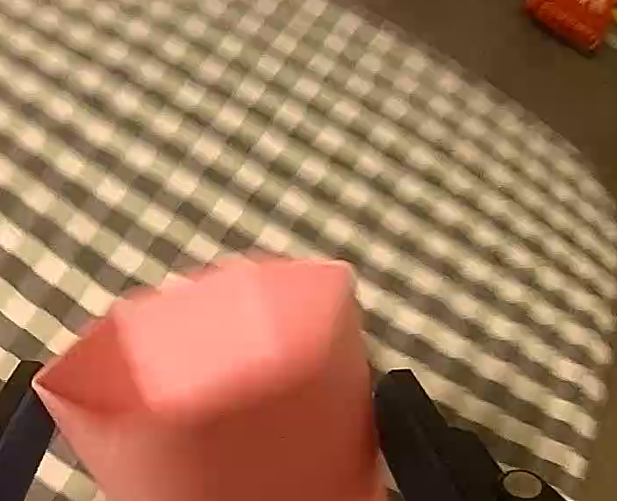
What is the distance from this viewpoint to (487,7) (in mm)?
1279

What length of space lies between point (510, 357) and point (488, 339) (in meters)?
0.014

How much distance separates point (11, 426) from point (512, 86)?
1.259 metres

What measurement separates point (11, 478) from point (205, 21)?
225 millimetres

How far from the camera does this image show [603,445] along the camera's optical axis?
1.530 feet

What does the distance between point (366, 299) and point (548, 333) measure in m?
0.093

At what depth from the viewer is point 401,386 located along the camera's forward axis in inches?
4.26

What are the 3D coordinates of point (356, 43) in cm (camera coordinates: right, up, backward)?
(2.7, 10.6, -26.6)

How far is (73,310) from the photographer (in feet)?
0.559

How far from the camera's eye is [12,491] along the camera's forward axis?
7.6cm

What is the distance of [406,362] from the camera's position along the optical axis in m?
0.201

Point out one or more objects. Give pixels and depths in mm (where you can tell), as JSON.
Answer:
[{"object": "checked bench", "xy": [131, 97], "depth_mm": 211}, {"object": "pink cup", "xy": [236, 448]}]

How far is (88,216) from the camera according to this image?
0.609ft

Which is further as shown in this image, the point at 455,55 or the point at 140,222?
the point at 455,55

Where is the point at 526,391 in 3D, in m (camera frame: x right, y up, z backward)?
(0.094, -0.059, -0.212)

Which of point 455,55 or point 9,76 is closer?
point 9,76

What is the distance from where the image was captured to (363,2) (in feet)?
3.690

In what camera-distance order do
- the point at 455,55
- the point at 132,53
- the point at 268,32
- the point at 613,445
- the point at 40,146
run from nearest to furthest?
the point at 40,146, the point at 132,53, the point at 268,32, the point at 613,445, the point at 455,55
